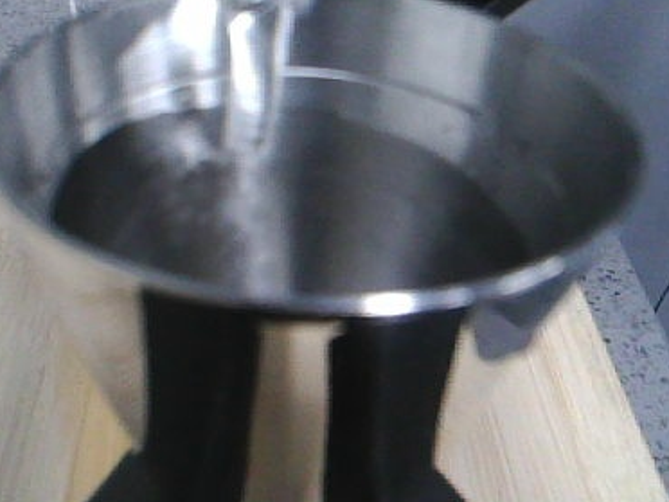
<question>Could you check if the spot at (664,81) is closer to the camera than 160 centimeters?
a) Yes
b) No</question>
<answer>a</answer>
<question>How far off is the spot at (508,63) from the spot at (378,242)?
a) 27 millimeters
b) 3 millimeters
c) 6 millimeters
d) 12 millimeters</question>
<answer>a</answer>
